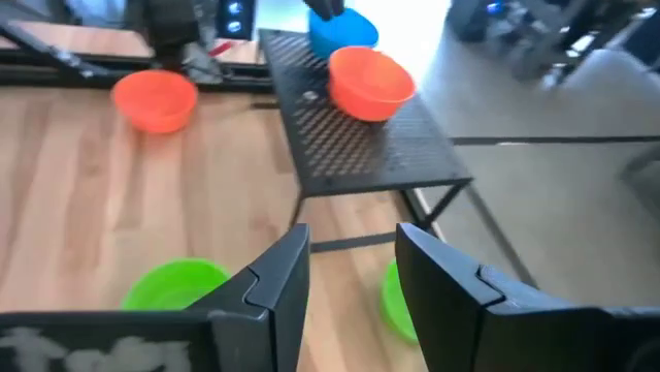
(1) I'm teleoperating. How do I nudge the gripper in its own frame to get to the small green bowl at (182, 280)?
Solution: left 7.2 in, down 7.4 in, forward 9.0 in
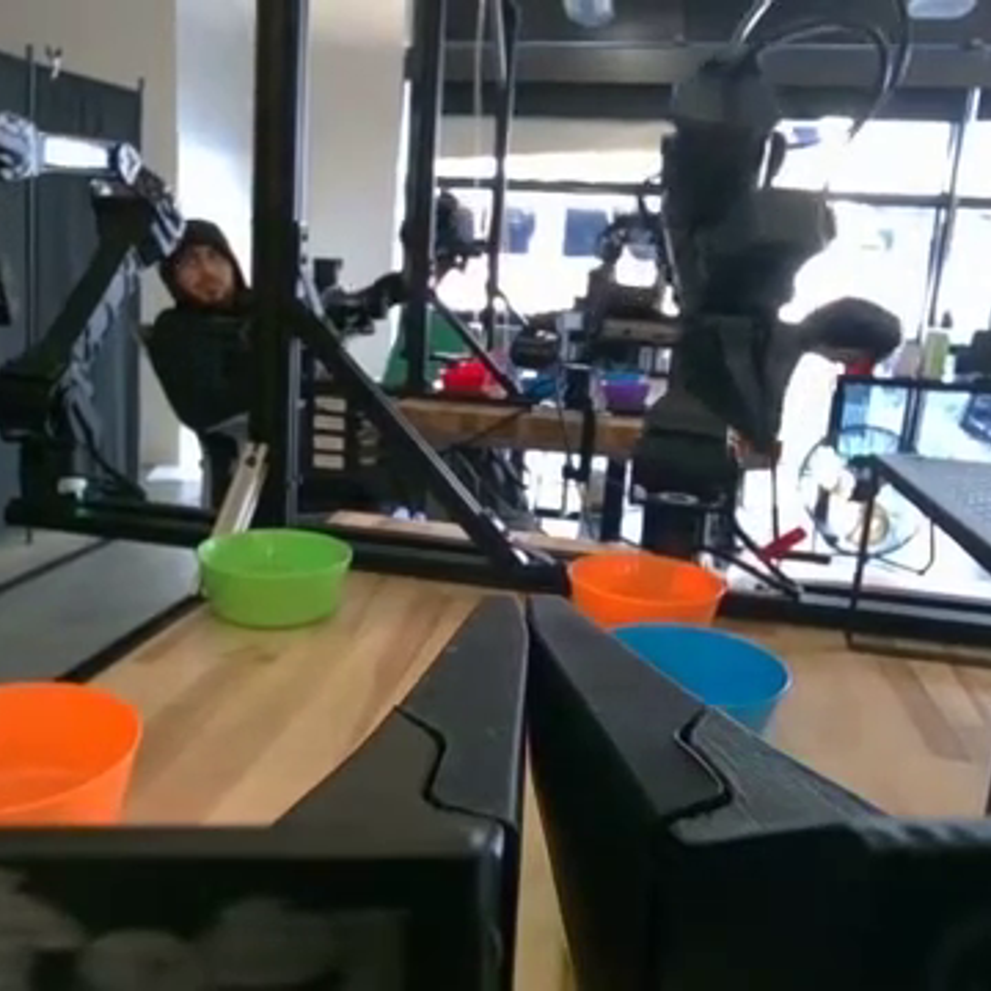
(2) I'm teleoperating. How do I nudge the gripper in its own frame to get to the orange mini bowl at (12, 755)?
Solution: left 9.1 in, down 8.7 in, forward 10.5 in
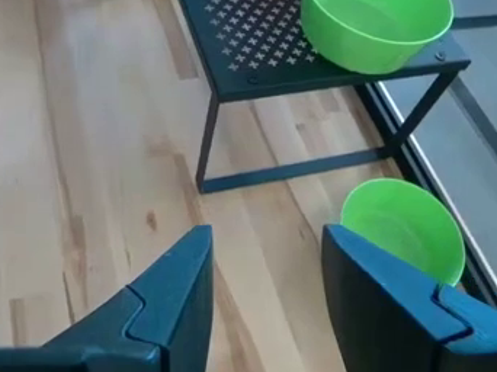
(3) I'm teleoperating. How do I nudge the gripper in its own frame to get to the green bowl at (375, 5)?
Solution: right 4.4 in, up 1.8 in, forward 13.4 in
